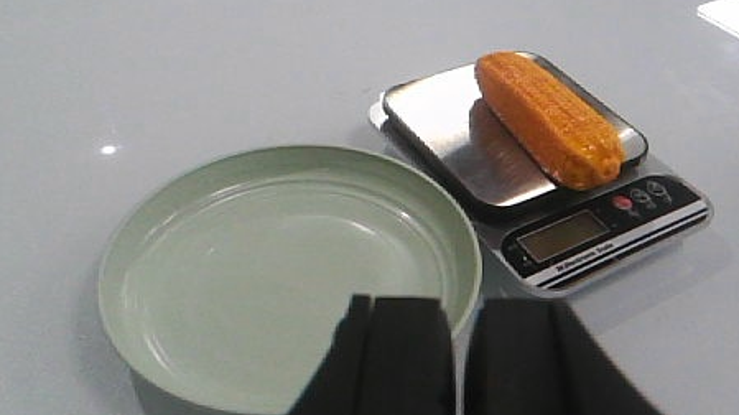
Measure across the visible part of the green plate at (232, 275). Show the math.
Physical size ≈ 19.2 cm
Edge pixels: (118, 348), (446, 194)
Size in the image = √((446 − 118)² + (348 − 194)²) = 362 px
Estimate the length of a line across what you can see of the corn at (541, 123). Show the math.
Physical size ≈ 4.7 cm
Edge pixels: (522, 143), (574, 91)
Size in the image = √((574 − 522)² + (143 − 91)²) = 74 px
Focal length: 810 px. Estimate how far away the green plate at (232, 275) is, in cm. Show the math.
Depth = focal length × physical size ÷ size in the image = 810 × 19.2 ÷ 362 = 43.0 cm
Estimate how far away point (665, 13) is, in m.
0.759
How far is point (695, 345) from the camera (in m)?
0.445
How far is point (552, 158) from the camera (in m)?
0.463
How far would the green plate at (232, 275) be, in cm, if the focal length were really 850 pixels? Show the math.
Depth = focal length × physical size ÷ size in the image = 850 × 19.2 ÷ 362 = 45.1 cm
